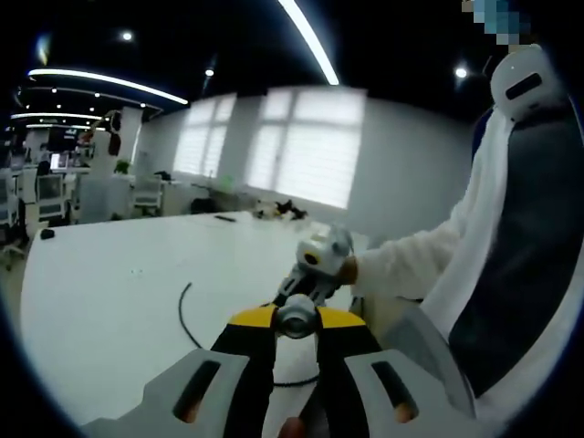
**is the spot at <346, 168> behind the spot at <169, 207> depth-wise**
No

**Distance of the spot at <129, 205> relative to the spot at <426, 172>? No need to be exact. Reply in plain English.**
Between the spot at <426, 172> and the spot at <129, 205>, the distance is 422 centimeters.

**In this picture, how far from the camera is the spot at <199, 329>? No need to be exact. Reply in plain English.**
The camera sees the spot at <199, 329> at a depth of 35 centimeters.

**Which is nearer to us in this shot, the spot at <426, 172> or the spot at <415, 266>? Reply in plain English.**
Between the spot at <426, 172> and the spot at <415, 266>, the lens is nearest to the spot at <415, 266>.

